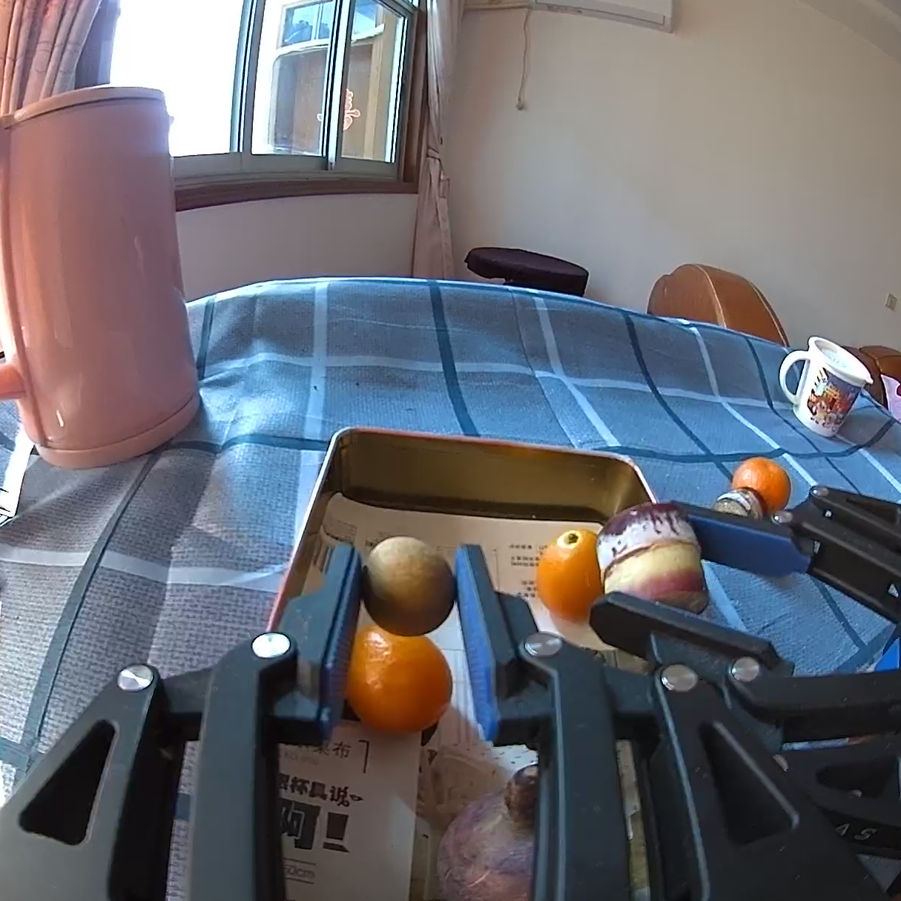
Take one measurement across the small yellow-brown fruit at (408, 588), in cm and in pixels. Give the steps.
True span ≈ 2.6 cm
Edges: (403, 635), (415, 538)
Apparent span = √((415 - 403)² + (635 - 538)²) = 98 px
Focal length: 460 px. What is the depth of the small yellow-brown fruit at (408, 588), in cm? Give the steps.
Depth = focal length · true span / apparent span = 460 · 2.6 / 98 = 12.2 cm
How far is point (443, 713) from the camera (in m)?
0.13
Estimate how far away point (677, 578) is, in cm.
10.7
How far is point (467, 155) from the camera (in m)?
2.18
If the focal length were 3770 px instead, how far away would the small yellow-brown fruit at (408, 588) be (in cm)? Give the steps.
Depth = focal length · true span / apparent span = 3770 · 2.6 / 98 = 100.0 cm
